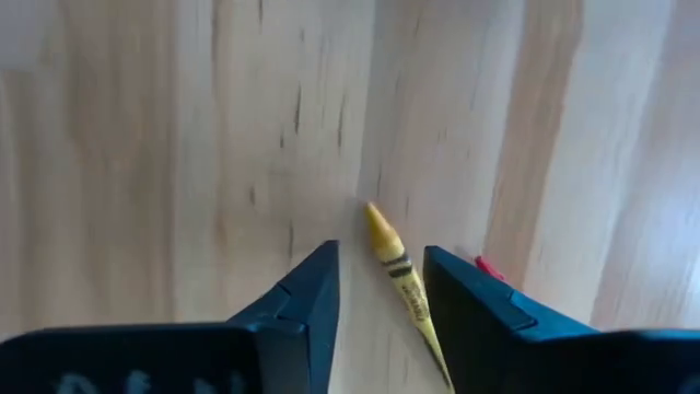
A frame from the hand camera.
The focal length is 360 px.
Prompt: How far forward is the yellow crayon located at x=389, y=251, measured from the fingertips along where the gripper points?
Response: 7 mm

